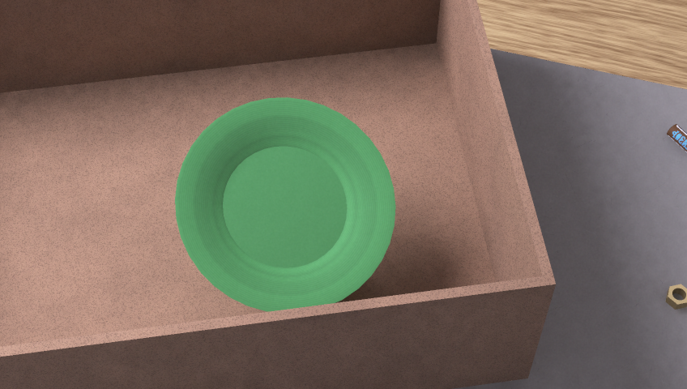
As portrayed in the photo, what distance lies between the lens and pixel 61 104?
4.022 feet

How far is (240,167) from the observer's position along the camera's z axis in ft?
3.429

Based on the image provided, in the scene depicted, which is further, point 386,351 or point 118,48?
point 118,48

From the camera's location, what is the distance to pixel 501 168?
1021mm

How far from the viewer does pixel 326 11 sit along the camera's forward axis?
1.205 meters

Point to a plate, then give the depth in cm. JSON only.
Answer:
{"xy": [285, 204], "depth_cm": 104.4}

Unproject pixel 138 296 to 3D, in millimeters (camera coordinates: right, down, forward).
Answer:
(-189, 94, 1102)

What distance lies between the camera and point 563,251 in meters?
1.131

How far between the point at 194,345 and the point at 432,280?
0.279 m

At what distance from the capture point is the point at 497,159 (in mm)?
1036

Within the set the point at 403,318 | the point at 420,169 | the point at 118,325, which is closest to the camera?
the point at 403,318

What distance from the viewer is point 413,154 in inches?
46.86

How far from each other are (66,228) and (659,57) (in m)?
1.448

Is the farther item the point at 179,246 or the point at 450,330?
the point at 179,246

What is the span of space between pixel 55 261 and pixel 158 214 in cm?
10.6

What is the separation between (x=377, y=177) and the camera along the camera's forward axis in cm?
105.4

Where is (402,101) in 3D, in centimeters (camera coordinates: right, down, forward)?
(6.0, -9.5, 122.7)

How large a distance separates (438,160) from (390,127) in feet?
0.204
